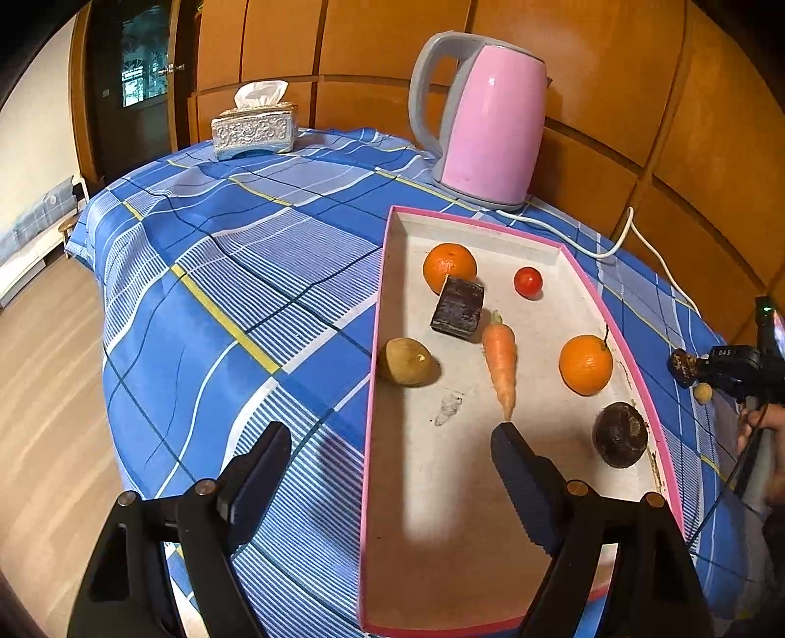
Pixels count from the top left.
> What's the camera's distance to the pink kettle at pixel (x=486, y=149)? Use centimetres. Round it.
Estimated at 31 centimetres.
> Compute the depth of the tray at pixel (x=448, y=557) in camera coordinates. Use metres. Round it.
0.11 metres from the camera.
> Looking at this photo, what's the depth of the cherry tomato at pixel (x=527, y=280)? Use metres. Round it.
I'd estimate 0.23 metres.
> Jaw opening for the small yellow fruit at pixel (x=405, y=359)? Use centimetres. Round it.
Around 3 centimetres, I'd say.
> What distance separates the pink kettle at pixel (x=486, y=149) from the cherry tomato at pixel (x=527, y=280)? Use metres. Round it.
Close to 0.20 metres.
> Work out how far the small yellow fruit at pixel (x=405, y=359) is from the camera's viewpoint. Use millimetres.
Estimated at 151 millimetres.
